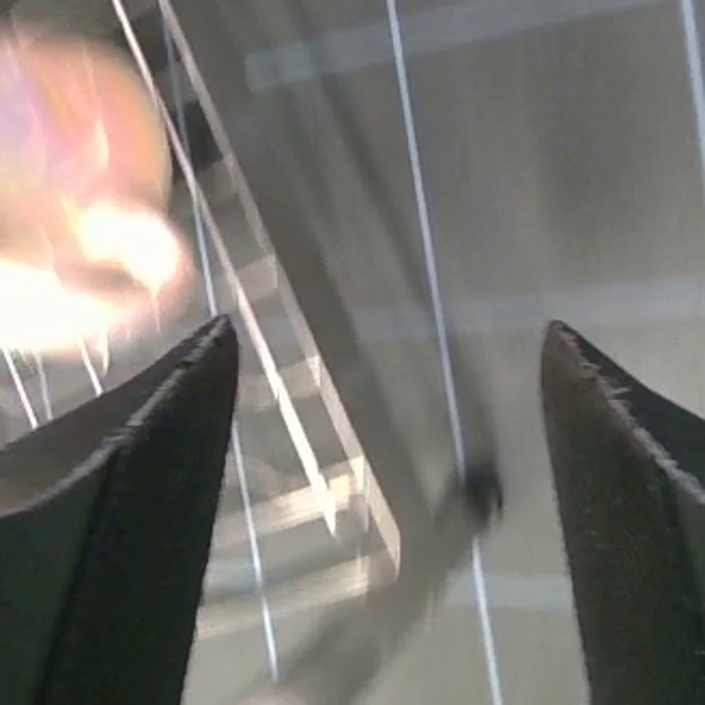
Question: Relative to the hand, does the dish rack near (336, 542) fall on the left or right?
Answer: The dish rack near (336, 542)? left.

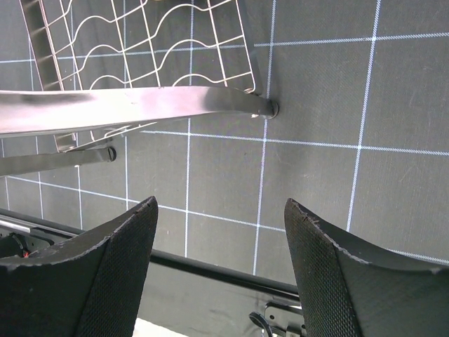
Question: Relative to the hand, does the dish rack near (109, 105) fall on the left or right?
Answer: The dish rack near (109, 105)? left.

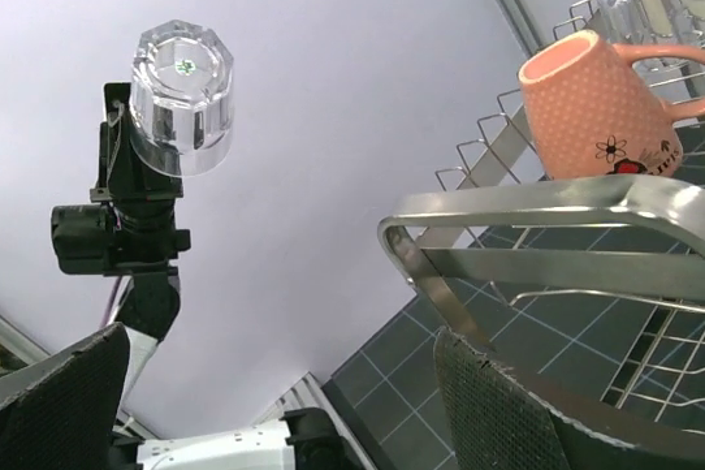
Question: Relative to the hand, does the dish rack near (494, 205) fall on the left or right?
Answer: The dish rack near (494, 205)? right.

